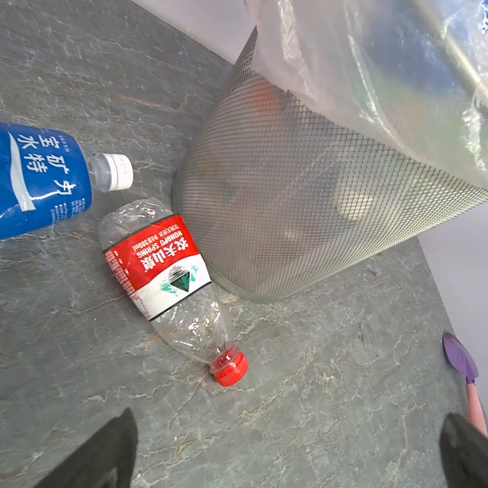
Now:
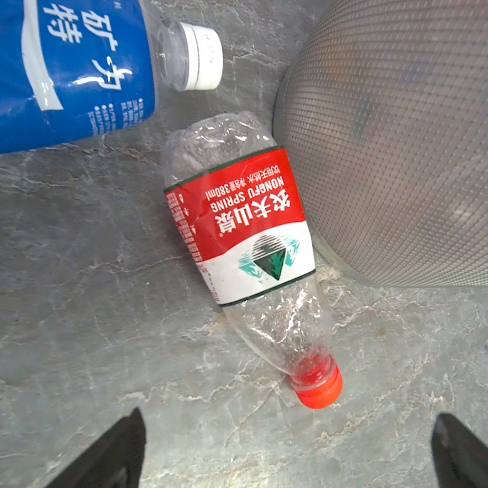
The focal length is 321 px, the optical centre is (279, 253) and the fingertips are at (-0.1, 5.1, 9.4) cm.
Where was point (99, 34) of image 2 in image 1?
[57, 166]
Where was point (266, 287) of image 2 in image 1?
[180, 298]
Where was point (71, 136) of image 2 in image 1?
[40, 224]
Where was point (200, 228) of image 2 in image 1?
[131, 269]
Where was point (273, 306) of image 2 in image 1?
[187, 312]
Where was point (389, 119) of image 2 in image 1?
[244, 189]
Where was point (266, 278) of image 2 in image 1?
[179, 292]
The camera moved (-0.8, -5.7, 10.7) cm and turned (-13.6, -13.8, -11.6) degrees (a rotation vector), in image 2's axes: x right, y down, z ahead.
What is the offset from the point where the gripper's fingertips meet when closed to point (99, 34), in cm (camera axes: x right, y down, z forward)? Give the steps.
Same point in image 1: (57, 166)
Lens distortion: small
Corrected for the turn = (57, 166) rotated by (13.6, 13.8, 11.6) degrees = (168, 58)
Parallax in x = 168 − 99 = 69 px
Pixels from centre = 168 − 279 = -111 px
Depth = (focal length × move right − pixels from centre × move ahead) ÷ parallax = (321 × (-0.8) − (-111) × 10.7) ÷ 69 = (-256.8 − (-1187.7)) ÷ 69 = 930.9 ÷ 69 = 13.5 cm
Right of the camera ≈ -7.6 cm
Down from the camera ≈ -8.6 cm
From the fingertips = (right, down, depth) − fingertips = (-7.6, -8.6, 13.5) − (-0.1, 5.1, 9.4) = (-7.5, -13.7, 4.1) cm
Would closing now pinch that exact spot? no
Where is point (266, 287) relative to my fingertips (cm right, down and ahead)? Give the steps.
Same point in image 1: (180, 298)
Lens distortion: small
Corrected for the turn = (180, 298) rotated by (13.6, 13.8, 11.6) degrees = (261, 209)
Parallax in y = 209 − 287 = -78 px
Pixels from centre = 209 − 253 = -44 px
Depth = (focal length × move down − pixels from centre × move ahead) ÷ parallax = (321 × (-5.7) − (-44) × 10.7) ÷ (-78) = (-1829.7 − (-470.8)) ÷ (-78) = -1358.9 ÷ (-78) = 17.4 cm
Right of the camera = (x − centre x) × depth ÷ focal length = (266 − 279) × 17.4 ÷ 321 = -0.7 cm
Down from the camera = (y − centre y) × depth ÷ focal length = (287 − 253) × 17.4 ÷ 321 = 1.8 cm
From the fingertips = (right, down, depth) − fingertips = (-0.7, 1.8, 17.4) − (-0.1, 5.1, 9.4) = (-0.6, -3.3, 8.0) cm
Would closing now pinch that exact spot? no
